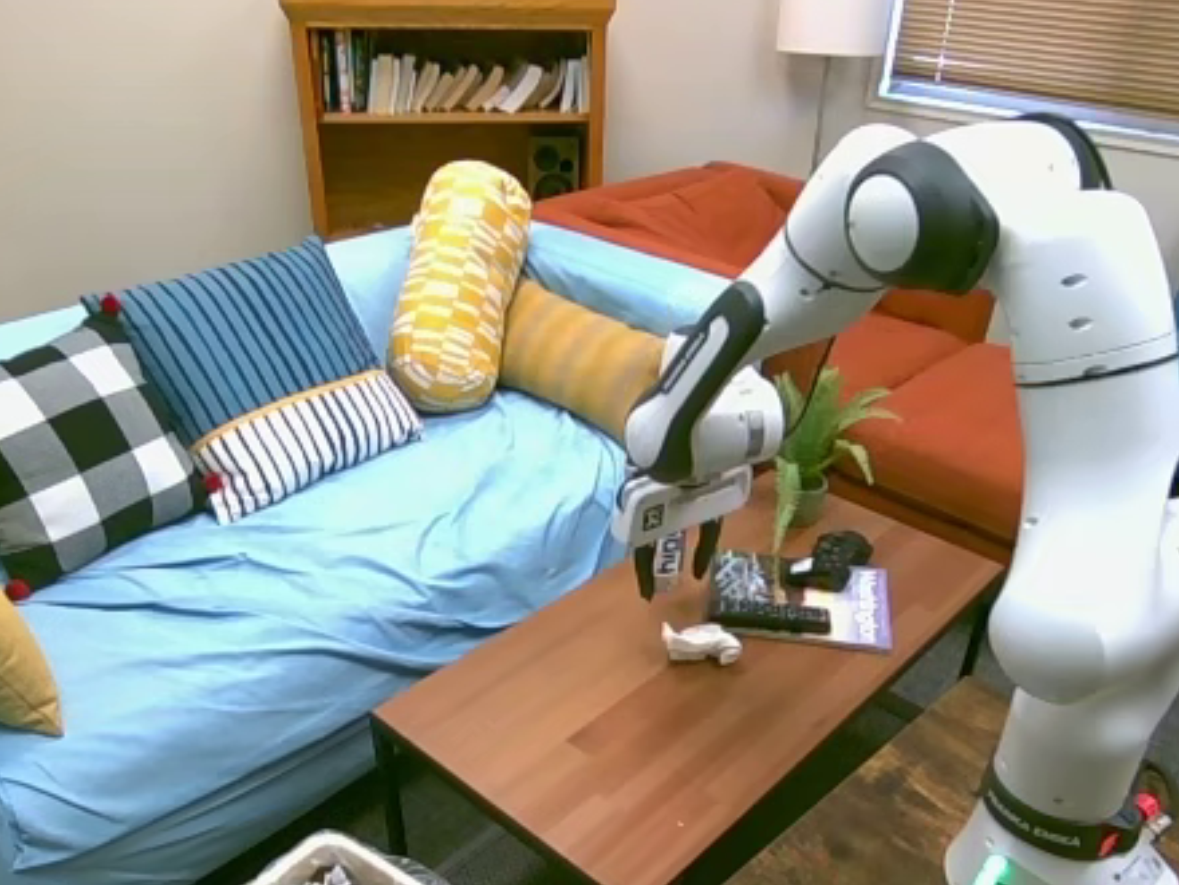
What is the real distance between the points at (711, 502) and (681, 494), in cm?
5.5
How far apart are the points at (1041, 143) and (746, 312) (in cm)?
27.1
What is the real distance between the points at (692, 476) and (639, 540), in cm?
16.7
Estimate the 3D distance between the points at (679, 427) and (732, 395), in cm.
9.7
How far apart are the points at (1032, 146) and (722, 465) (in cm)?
43.9
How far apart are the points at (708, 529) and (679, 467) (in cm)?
26.8
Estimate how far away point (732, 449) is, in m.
1.12
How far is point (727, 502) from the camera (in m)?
1.34
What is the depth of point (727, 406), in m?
1.12
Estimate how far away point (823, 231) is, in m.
0.89
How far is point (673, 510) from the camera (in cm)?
128.6
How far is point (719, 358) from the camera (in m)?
0.99
